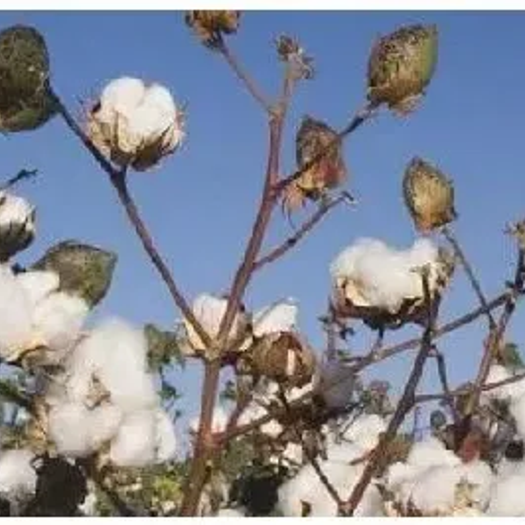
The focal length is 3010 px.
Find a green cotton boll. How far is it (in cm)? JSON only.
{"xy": [79, 269], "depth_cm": 140.0}
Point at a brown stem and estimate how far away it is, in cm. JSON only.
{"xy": [401, 403], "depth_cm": 151.8}
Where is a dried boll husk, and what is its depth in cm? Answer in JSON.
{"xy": [12, 75], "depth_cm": 142.6}
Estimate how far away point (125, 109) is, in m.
1.462
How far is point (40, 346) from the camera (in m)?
1.385
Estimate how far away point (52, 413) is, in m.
1.411
